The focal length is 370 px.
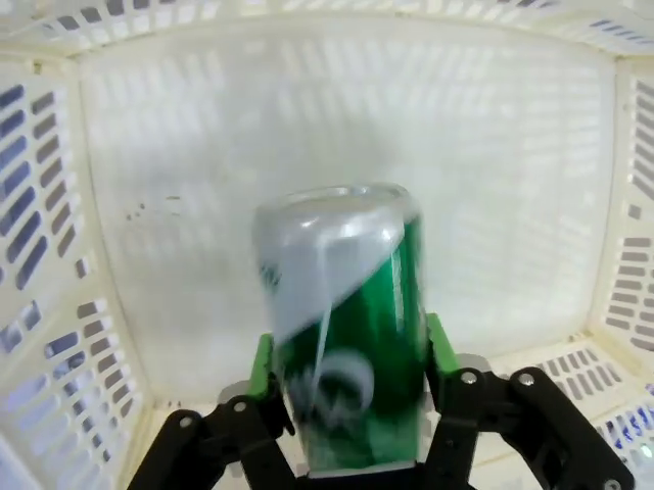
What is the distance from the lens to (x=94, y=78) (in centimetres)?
16.2

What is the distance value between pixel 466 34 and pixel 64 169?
23.6cm

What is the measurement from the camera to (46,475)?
0.329ft

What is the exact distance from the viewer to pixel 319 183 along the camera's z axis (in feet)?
0.660

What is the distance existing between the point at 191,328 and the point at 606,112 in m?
0.328

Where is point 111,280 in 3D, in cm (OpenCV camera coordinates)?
(-13.3, 1.8, 20.1)

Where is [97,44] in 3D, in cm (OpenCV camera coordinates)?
(-12.3, -11.0, 14.8)

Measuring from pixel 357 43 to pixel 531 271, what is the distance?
0.628ft

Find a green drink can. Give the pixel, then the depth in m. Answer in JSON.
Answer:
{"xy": [342, 338], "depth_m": 0.099}

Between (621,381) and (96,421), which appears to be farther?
(621,381)

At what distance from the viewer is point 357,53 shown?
0.179 metres

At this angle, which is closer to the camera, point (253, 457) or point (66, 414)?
point (253, 457)

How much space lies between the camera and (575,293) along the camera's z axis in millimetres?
251

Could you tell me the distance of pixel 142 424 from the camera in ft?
0.680

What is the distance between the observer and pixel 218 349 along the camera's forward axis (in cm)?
22.9

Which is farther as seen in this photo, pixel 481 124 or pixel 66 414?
pixel 481 124

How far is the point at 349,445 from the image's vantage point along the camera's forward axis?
0.104 metres

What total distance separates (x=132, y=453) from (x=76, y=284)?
109 millimetres
